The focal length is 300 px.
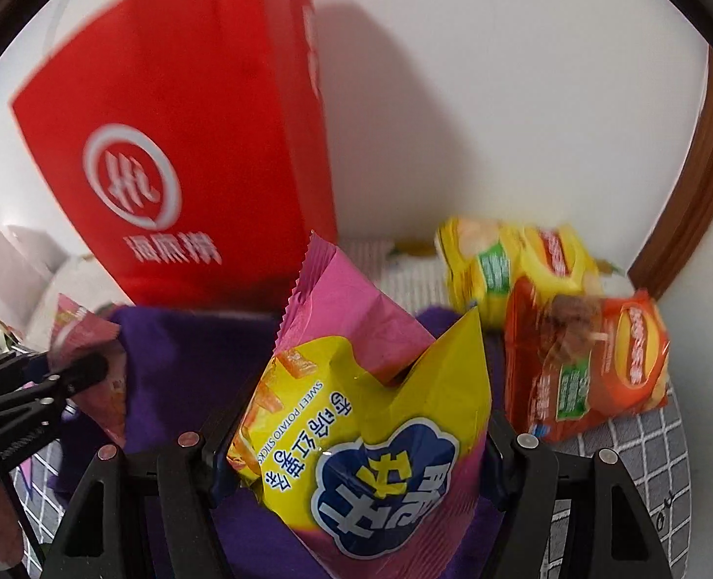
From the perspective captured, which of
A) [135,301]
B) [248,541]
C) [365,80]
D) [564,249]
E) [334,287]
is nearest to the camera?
[334,287]

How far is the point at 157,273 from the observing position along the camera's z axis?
223mm

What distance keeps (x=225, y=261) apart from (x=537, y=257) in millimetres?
249

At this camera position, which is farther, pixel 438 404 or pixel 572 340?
pixel 572 340

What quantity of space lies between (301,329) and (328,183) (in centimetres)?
20.9

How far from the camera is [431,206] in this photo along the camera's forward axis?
0.302m

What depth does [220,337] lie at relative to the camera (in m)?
0.218

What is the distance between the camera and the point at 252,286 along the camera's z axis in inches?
8.87

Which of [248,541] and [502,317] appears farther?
[502,317]

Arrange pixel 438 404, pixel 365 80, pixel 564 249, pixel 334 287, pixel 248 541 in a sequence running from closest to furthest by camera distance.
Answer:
pixel 438 404
pixel 334 287
pixel 248 541
pixel 365 80
pixel 564 249

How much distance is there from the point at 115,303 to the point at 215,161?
0.275 meters

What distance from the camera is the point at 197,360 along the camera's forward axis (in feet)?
0.719

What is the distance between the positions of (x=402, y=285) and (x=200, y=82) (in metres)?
0.235

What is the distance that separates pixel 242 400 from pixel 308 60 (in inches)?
7.89

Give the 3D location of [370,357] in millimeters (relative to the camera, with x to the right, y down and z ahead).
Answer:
(4, 18, 78)

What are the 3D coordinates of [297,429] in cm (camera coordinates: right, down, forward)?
(-1.4, 3.3, 6.4)

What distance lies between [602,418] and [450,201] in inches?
9.96

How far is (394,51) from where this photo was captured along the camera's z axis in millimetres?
186

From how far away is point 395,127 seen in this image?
9.44 inches

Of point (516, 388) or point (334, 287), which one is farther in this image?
point (516, 388)

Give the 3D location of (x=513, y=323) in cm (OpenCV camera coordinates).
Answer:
(11.3, 2.3, 19.5)

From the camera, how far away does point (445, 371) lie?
73 mm

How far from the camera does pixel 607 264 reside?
306 mm
